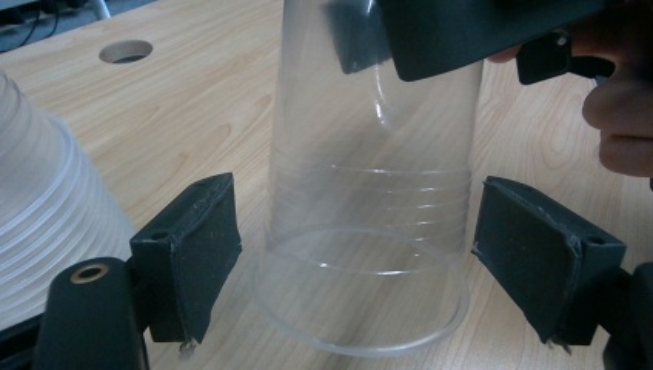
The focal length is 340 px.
<question>Which object, the surface at (87, 51) or the surface at (217, 221), has more distance to the camera? Use a full sentence.</question>
<answer>Of the surface at (87, 51) and the surface at (217, 221), the one sitting further away is the surface at (87, 51).</answer>
<question>Distance of the surface at (393, 34) from the lens in cm? Use a full sentence.</question>
<answer>The surface at (393, 34) has a depth from the camera of 6.4 centimetres.</answer>
<question>How far does the surface at (259, 312) sit from the surface at (316, 316) in cm? Use a full sentence.</question>
<answer>The estimated distance from the surface at (259, 312) to the surface at (316, 316) is 2.9 centimetres.</answer>
<question>Compute the depth of the surface at (475, 341) in camera coordinates. Use cm. Use a full sentence.</question>
<answer>The camera is separated from the surface at (475, 341) by 16.3 centimetres.</answer>
<question>i need the depth for the surface at (468, 60)
Use cm. Use a full sentence.</question>
<answer>The surface at (468, 60) lies at roughly 6.1 centimetres from the camera.</answer>
<question>Please report the distance between the lens and the surface at (259, 312). Use cm. Use a full sentence.</question>
<answer>The surface at (259, 312) appears at a camera distance of 16.8 centimetres.</answer>
<question>Give me the direct distance from the surface at (393, 34) to the surface at (475, 341). Use cm. Use a full sentence.</question>
<answer>Measured point to point, the surface at (393, 34) and the surface at (475, 341) are 15.6 centimetres apart.</answer>
